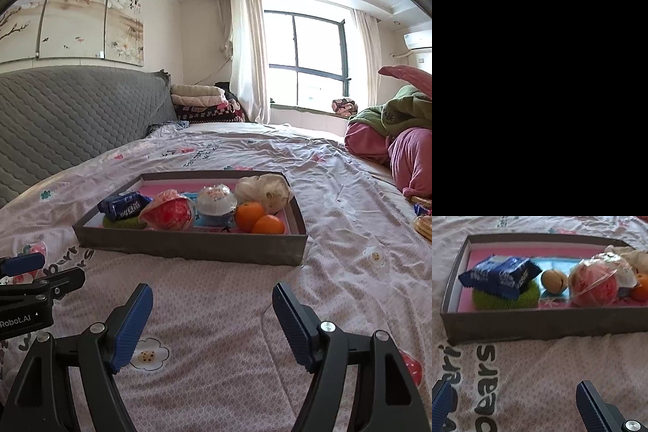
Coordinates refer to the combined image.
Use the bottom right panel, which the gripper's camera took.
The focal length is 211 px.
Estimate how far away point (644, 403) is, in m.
0.143
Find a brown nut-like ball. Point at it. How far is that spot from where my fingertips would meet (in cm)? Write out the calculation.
Where the fingertips would meet: at (515, 382), depth ≈ 13.1 cm
Brown nut-like ball: at (554, 281), depth ≈ 23.5 cm
Ahead = object depth - fingertip depth = 23.5 - 13.1 = 10.4 cm
Right of the fingertips ≈ 4.5 cm
Down from the fingertips ≈ -8.9 cm
Distance = sqrt(ahead^2 + right^2 + down^2) = sqrt(10.4^2 + 4.5^2 + (-8.9)^2) = 14.4 cm
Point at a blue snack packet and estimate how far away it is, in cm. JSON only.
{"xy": [499, 272], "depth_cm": 19.6}
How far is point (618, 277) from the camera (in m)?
0.210
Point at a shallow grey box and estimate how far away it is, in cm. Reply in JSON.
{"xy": [563, 323], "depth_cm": 18.9}
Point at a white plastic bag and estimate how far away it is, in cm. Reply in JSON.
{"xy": [645, 260], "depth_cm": 24.2}
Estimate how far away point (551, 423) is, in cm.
13.8
